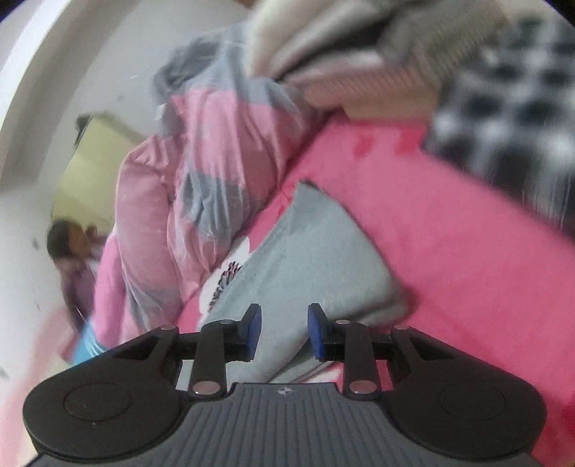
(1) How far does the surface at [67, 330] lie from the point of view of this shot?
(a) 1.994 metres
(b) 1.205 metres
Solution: (b) 1.205 metres
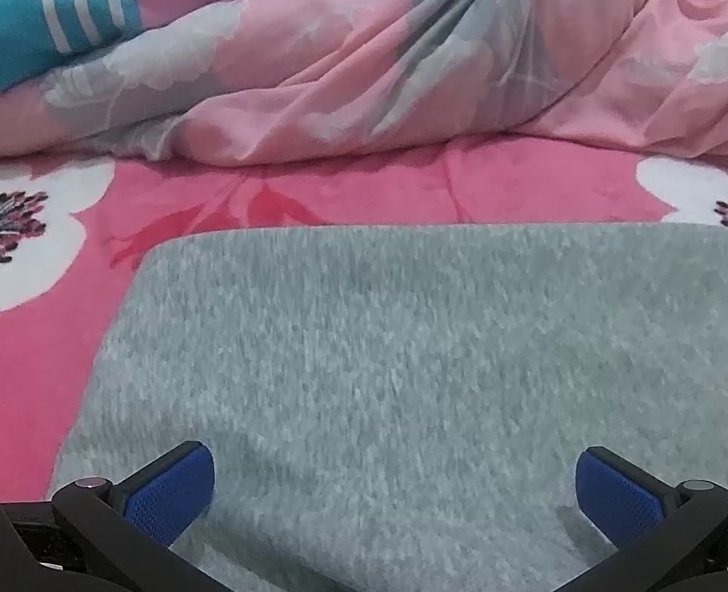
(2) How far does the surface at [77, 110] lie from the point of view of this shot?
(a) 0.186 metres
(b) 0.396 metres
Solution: (b) 0.396 metres
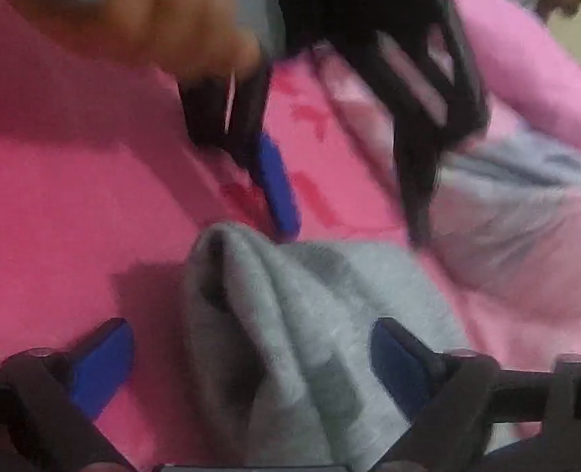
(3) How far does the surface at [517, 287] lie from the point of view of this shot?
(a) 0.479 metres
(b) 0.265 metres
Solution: (a) 0.479 metres
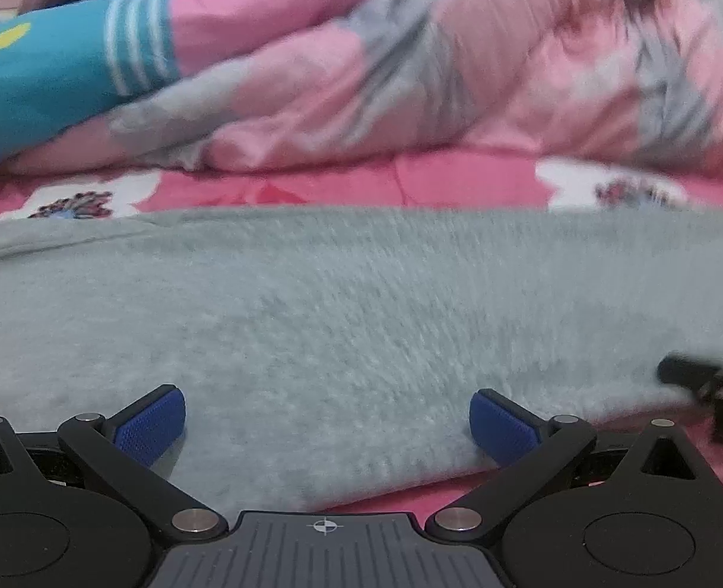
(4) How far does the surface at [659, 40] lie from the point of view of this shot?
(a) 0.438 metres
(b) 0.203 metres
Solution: (a) 0.438 metres
